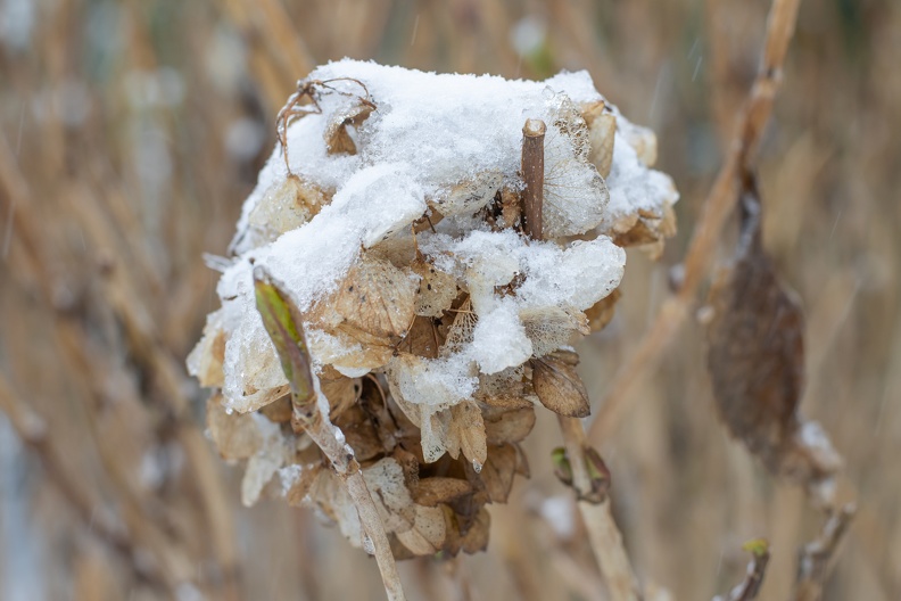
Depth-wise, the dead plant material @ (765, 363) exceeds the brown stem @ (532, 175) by 130 mm.
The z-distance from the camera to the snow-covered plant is 304 mm.
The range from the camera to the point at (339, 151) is 329 mm.
